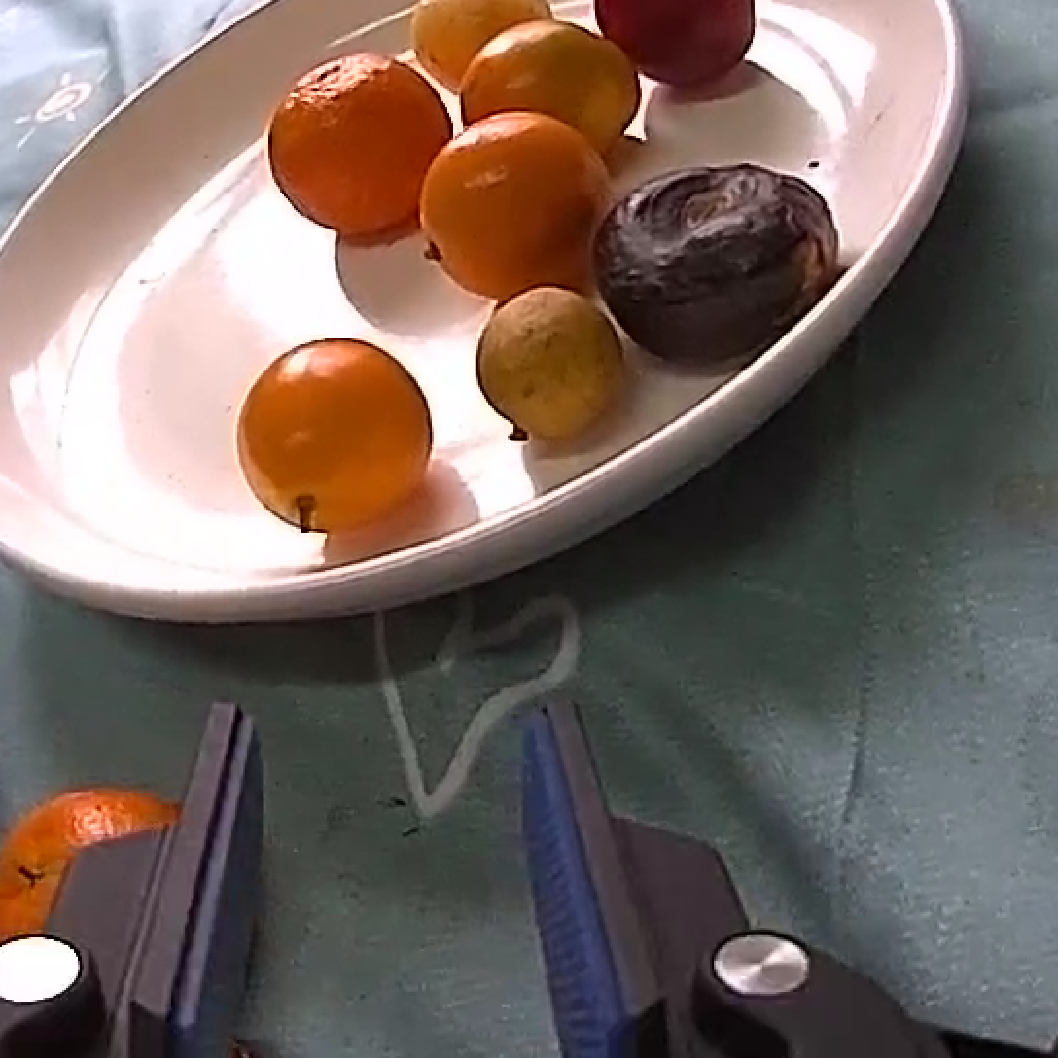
If the image were rotated 180 degrees in its own plane, which side of the small yellow fruit at (553, 352) would the large orange at (358, 133) be on, right or left? Return JSON. -> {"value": "right"}
After a horizontal flip of this frame, like a selfie preview, where would the smoother orange at (12, 860) appear: right or left? Return JSON. -> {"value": "right"}
Would shifting the smoother orange at (12, 860) to the left, in the camera's view, reduce its clearance from the large orange at (358, 133)? Return JSON. -> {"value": "no"}
Starting a slow downward pan at the top of the picture, which would a viewer see before the other: the smoother orange at (12, 860) or the small yellow fruit at (553, 352)? Return JSON. -> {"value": "the small yellow fruit"}
